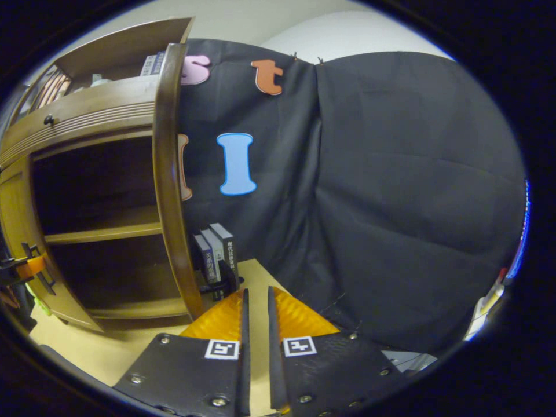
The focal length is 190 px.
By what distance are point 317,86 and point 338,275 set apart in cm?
119.8

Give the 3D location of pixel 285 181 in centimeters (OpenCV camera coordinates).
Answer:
(3.7, -14.7, 88.7)

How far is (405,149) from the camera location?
538 mm

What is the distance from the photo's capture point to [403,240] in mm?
604

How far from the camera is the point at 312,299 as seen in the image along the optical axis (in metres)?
1.141

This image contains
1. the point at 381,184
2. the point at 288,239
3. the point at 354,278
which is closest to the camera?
the point at 381,184

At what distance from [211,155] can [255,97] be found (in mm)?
402

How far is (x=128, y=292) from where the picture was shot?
43.1 cm

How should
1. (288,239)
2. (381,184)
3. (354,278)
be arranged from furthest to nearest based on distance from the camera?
(288,239), (354,278), (381,184)

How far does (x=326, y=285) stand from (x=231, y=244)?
79.6cm

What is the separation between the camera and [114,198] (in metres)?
0.407

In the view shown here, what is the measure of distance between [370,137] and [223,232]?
70.8 centimetres

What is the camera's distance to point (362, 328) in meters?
0.771

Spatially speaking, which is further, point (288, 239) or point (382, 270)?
point (288, 239)

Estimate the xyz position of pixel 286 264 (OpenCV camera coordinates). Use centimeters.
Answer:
(6.3, 39.7, 110.6)

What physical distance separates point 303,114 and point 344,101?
0.234 meters

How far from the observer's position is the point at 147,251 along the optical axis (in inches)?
22.34

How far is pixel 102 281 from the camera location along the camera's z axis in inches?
16.33

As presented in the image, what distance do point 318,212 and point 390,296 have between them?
24.51 inches

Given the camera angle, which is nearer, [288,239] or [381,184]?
[381,184]

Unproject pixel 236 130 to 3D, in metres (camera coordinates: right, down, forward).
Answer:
(-0.178, -0.400, 0.753)

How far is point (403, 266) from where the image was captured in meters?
0.606

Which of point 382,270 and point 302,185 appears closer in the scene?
point 382,270
